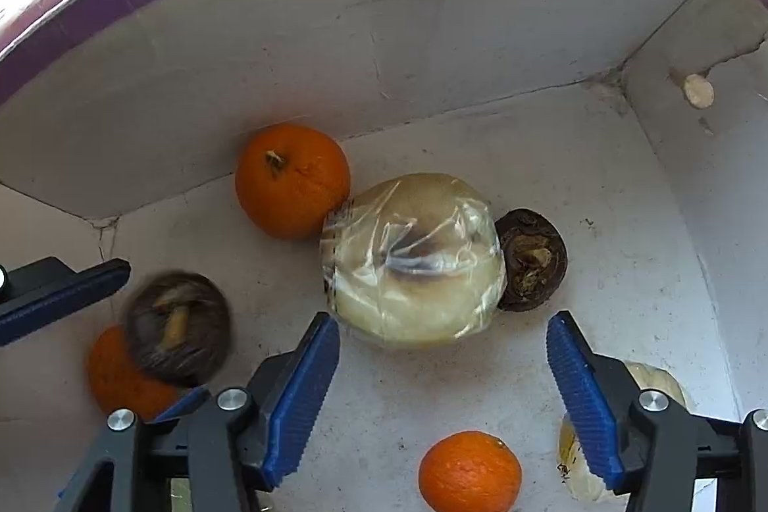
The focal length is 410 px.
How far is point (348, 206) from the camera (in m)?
0.142
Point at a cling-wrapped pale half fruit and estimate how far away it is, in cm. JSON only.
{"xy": [415, 258], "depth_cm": 13.1}
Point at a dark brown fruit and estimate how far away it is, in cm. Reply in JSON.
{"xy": [178, 326], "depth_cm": 11.1}
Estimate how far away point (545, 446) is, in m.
0.150
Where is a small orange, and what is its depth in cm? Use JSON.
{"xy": [470, 468], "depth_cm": 11.4}
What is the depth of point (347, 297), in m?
0.129
